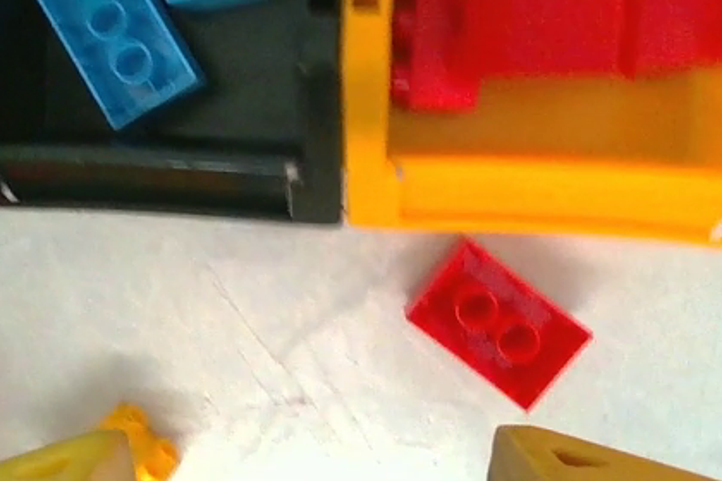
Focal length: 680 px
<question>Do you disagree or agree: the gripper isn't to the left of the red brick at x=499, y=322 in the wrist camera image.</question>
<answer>disagree</answer>
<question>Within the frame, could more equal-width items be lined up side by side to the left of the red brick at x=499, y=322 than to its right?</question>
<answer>yes</answer>
